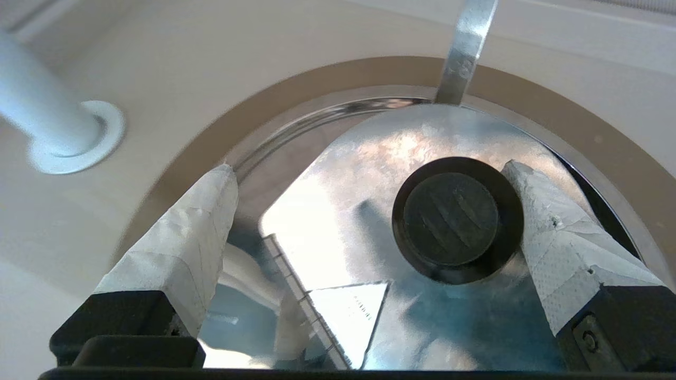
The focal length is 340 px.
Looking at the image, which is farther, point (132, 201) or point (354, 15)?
point (354, 15)

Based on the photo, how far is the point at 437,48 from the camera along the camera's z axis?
0.803ft

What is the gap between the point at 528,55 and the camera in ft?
0.782

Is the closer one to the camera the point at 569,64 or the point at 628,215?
the point at 628,215

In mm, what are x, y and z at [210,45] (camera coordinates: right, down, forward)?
(-96, -112, 255)

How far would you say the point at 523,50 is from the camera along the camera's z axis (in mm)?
241

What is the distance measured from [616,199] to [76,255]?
0.290 meters

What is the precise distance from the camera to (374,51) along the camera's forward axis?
246 mm

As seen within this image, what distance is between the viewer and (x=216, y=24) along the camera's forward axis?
0.266 m

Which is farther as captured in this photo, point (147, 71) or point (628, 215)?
point (147, 71)

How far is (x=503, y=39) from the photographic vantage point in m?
0.247

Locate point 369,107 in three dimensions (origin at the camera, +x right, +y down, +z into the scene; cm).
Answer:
(2.0, -5.5, 21.5)

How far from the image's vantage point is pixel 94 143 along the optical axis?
213 mm

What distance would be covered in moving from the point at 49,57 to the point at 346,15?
0.216 meters

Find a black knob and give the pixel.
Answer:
(457, 219)

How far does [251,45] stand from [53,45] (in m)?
0.139

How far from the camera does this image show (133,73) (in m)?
0.244

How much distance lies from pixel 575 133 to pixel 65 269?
295 millimetres
